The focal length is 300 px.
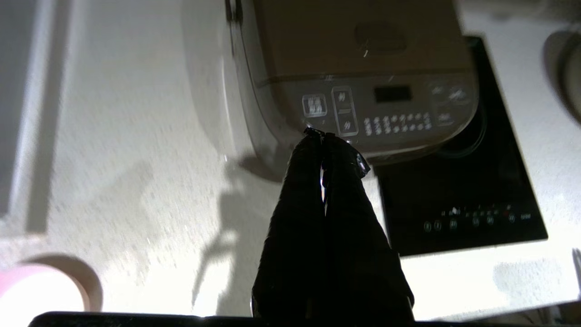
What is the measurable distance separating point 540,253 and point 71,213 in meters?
0.710

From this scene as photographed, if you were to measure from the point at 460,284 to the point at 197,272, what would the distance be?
38.7cm

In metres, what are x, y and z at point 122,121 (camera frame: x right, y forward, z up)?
(-0.228, 0.402, 0.063)

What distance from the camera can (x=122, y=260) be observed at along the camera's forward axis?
1.175 ft

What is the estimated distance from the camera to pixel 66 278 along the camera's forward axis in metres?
0.336

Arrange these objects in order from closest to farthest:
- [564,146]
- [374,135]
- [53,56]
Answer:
[374,135] < [53,56] < [564,146]

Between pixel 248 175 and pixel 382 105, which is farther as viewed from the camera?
pixel 248 175

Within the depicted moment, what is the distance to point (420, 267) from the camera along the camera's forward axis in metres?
0.447

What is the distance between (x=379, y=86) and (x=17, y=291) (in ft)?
1.433

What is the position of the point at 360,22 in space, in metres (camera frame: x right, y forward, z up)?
(0.070, 0.304, 0.148)

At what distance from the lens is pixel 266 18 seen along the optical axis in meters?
0.281

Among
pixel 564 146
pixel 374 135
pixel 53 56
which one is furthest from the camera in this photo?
pixel 564 146

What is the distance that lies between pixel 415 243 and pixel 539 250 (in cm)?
24.0

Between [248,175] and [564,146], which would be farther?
[564,146]

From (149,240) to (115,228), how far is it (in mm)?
43

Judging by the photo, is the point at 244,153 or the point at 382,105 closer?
the point at 382,105

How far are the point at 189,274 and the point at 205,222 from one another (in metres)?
0.067

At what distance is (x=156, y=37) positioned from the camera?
44.1 cm

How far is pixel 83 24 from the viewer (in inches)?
16.58

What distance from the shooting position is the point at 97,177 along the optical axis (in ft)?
1.233

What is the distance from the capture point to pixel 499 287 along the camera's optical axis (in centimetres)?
46.9

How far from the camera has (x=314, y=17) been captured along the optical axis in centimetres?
29.3

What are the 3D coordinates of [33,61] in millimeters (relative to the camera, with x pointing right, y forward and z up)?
(-313, 361, 129)
